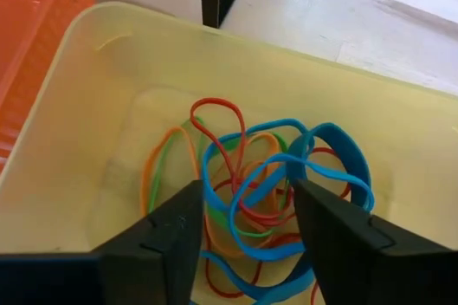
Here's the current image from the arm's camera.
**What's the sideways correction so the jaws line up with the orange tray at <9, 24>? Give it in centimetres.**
Left: 15.5cm.

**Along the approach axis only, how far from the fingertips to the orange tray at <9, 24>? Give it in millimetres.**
Roughly 104mm.

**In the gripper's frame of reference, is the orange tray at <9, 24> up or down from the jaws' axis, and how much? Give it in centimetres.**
Up: 6.7cm.

